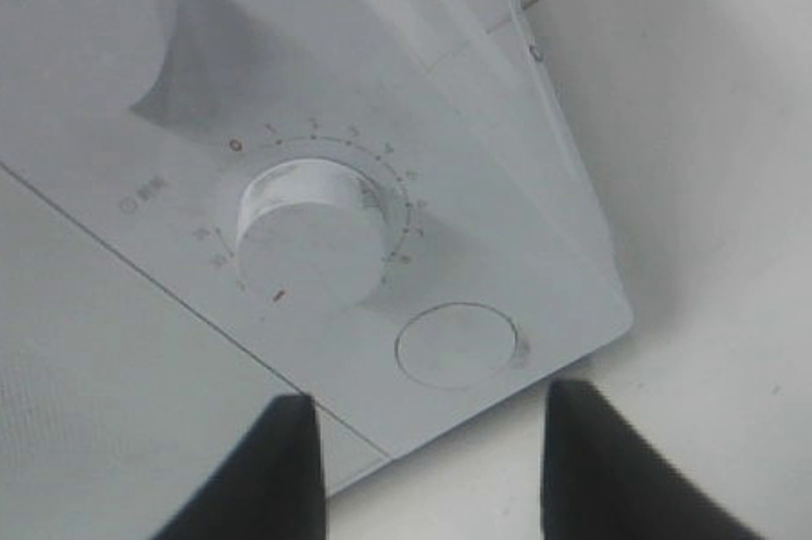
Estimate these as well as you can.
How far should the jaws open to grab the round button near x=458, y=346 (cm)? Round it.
4 cm.
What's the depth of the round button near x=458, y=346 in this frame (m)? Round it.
0.26 m.
